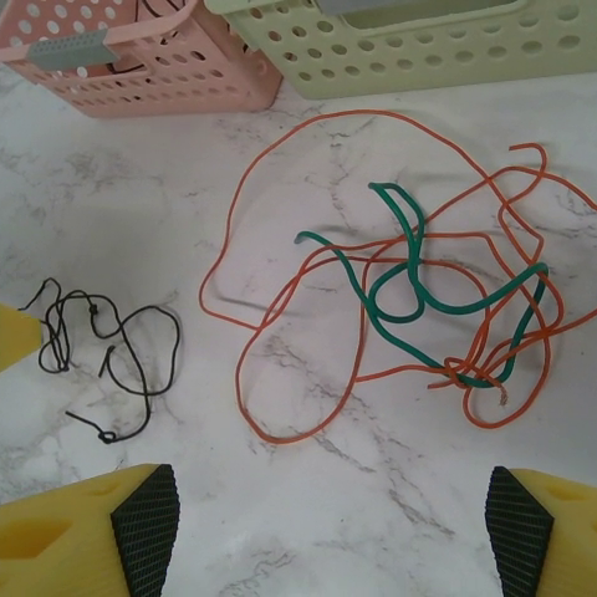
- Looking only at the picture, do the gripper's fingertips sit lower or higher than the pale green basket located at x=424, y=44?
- Lower.
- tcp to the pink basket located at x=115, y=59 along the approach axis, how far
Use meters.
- 0.24 metres.
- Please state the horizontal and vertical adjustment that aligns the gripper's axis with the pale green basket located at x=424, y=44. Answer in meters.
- Right: 0.04 metres; up: 0.08 metres.
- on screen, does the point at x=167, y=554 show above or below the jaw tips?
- Below.
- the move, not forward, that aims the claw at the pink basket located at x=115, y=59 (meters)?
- Left: 0.12 metres; up: 0.08 metres.
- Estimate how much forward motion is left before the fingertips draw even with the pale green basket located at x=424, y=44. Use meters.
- 0.18 metres.
